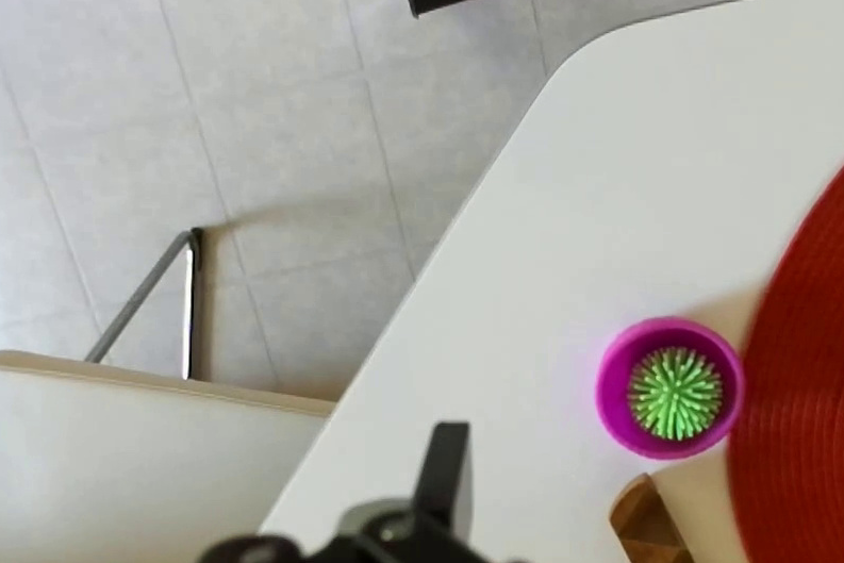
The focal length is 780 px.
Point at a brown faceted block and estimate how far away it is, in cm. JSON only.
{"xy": [642, 523], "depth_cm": 34.8}
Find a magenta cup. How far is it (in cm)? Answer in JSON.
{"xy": [665, 331], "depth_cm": 30.7}
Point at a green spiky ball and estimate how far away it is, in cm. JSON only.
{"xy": [675, 379], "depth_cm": 31.0}
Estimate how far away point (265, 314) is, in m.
1.138
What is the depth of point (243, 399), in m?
0.619
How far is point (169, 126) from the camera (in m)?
1.052
